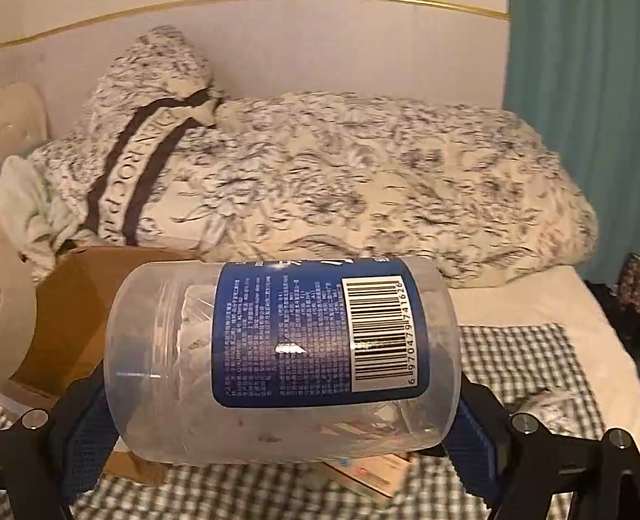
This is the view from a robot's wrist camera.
Between point 250,125 and point 380,401, the one that lies farther from the camera is point 250,125.
In the real scene, point 516,174 and point 122,314 are separated by 81.8 centimetres, point to point.
Relative to the camera, point 122,314 sits at a depth of 8.4 centimetres.
Point 516,174 has a depth from the camera of 72.4 centimetres.
Comparing point 139,24 and point 555,356, the smaller distance from the camera belongs to point 555,356.
